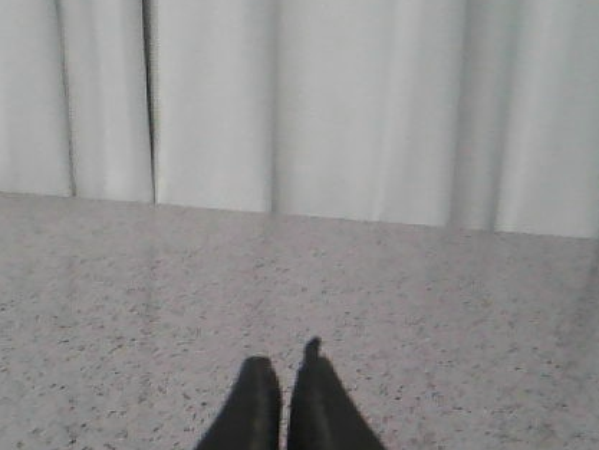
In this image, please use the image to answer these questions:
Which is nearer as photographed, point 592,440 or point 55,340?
point 592,440

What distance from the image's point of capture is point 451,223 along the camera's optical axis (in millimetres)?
652

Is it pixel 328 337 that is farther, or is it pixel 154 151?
pixel 154 151

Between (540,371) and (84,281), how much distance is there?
293 mm

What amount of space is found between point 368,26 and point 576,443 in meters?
0.37

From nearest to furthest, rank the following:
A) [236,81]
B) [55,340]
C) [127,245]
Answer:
[55,340], [127,245], [236,81]

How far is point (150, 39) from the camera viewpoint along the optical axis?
1.979 ft

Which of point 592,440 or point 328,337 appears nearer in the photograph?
point 592,440

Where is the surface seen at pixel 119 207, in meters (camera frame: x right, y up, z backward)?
(-0.158, 0.015, -0.622)

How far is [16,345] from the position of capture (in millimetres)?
393

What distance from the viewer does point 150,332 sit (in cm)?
41.6

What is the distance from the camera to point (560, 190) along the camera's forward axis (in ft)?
2.06

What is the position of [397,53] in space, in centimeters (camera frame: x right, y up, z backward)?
(8.1, 14.1, -58.3)

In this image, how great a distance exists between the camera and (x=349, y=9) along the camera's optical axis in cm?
59.2

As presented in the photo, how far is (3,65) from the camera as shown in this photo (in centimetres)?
60.7

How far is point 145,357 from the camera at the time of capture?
39.0cm

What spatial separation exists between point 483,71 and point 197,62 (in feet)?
0.81

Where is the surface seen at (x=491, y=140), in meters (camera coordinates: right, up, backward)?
(0.170, 0.075, -0.629)

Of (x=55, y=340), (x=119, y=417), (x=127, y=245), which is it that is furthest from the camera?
(x=127, y=245)

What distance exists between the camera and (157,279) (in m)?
0.49

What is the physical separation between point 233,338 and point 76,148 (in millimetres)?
309

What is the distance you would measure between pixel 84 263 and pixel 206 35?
218 millimetres

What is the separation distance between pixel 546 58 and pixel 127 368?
41.6 cm
